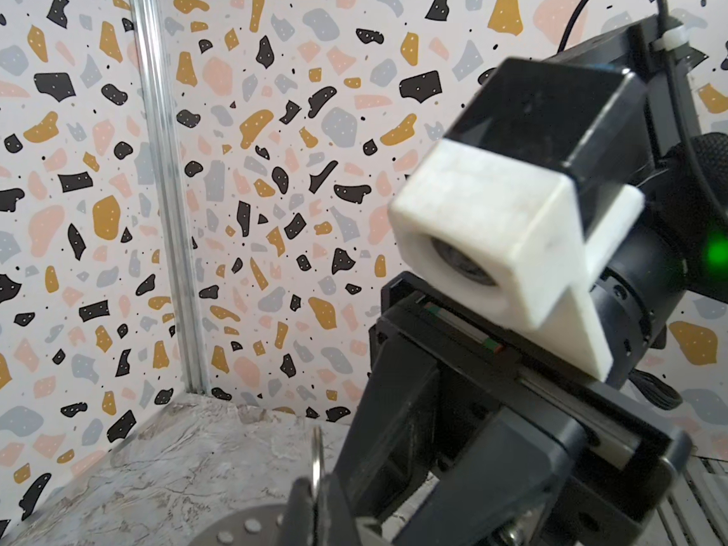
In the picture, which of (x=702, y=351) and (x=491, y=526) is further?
(x=702, y=351)

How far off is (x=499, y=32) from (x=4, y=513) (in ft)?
2.79

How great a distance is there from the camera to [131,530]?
488 mm

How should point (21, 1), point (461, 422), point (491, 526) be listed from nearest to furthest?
point (491, 526) → point (461, 422) → point (21, 1)

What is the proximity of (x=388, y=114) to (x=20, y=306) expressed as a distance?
21.99 inches

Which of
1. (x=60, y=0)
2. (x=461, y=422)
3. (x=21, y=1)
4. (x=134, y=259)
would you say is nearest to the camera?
(x=461, y=422)

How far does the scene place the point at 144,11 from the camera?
2.128 feet

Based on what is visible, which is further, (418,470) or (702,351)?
(702,351)

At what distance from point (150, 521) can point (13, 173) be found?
1.462 ft

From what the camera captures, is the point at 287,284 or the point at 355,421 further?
the point at 287,284

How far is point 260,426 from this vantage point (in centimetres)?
68.2

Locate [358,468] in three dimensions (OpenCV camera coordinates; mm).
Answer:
(-2, 56, 132)

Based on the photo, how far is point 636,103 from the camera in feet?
0.28

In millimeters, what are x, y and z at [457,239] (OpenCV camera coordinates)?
(19, -6, 91)

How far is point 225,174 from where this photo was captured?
71.6 cm

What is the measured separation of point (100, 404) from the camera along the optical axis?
630 mm

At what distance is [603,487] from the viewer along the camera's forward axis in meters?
0.14

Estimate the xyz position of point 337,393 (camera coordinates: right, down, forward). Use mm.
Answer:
(-51, 200, 758)

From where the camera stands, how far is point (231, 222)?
0.74 meters

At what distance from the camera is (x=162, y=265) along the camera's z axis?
2.442ft

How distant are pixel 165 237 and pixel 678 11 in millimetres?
778

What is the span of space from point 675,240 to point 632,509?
0.378 ft

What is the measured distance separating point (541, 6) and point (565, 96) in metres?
0.56
